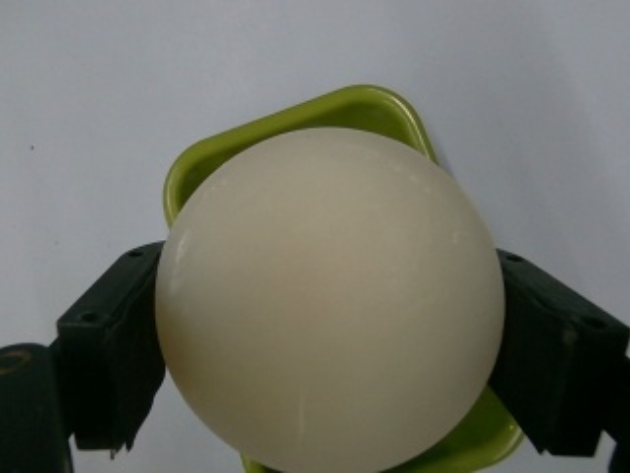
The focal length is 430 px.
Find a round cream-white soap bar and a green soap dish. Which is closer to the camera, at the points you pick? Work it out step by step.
Round cream-white soap bar: pixel (331, 298), depth ~ 7.3 cm
Green soap dish: pixel (363, 107), depth ~ 14.6 cm
Depths: 7.3 < 14.6
Closer: round cream-white soap bar
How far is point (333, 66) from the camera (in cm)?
18.5
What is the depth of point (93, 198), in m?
0.189
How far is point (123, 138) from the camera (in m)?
0.191
